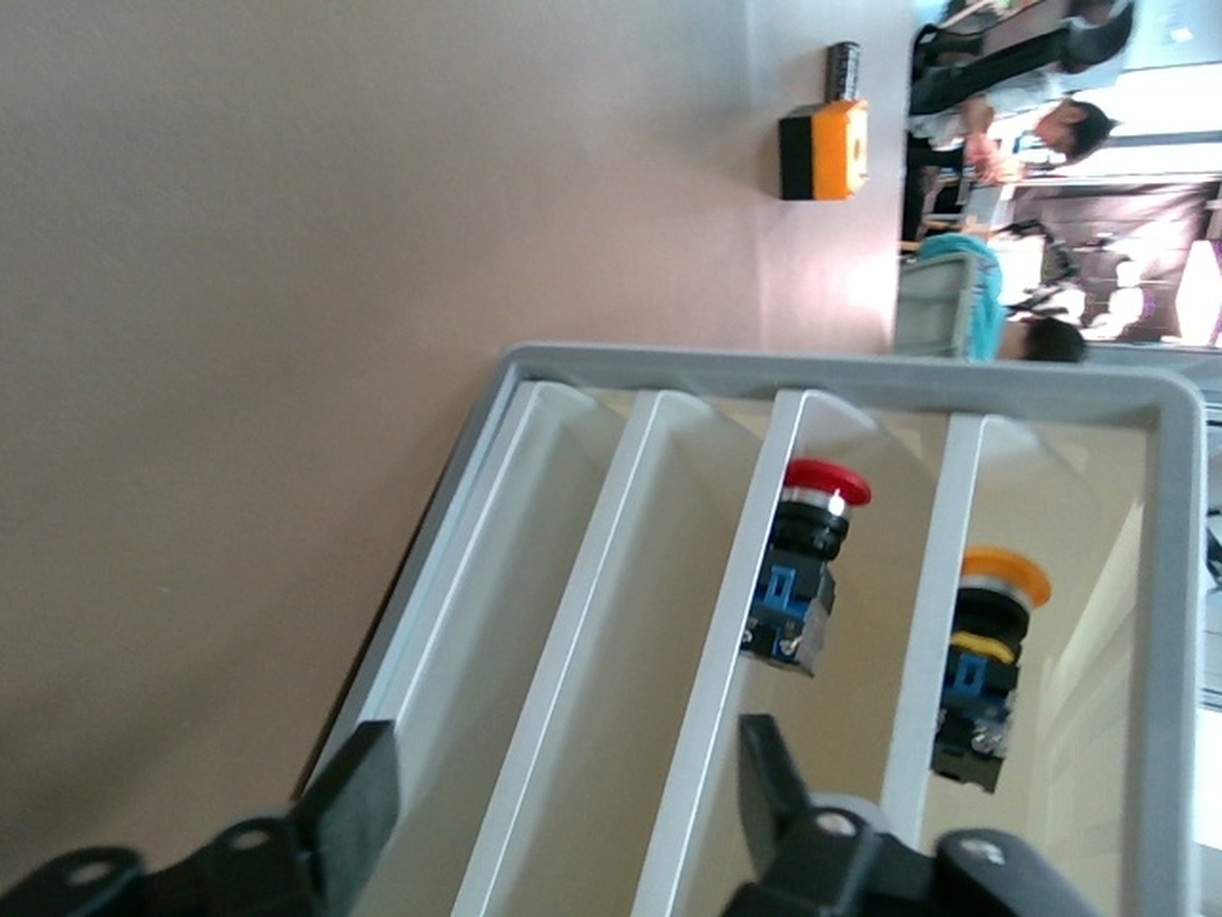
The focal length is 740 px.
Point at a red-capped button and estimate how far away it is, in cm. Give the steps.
Location: (812, 554)
Endpoints: (772, 663), (834, 465)
Apparent span = √((834 - 772)² + (663 - 465)²) = 207 px
Real span ≈ 7.7 cm
Distance = focal length × real span / apparent span = 740 × 7.7 / 207 = 27.5 cm
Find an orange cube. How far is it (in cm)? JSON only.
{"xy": [825, 151], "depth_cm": 67.4}
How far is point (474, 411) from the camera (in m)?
0.359
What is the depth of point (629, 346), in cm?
34.4
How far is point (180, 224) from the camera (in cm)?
22.6
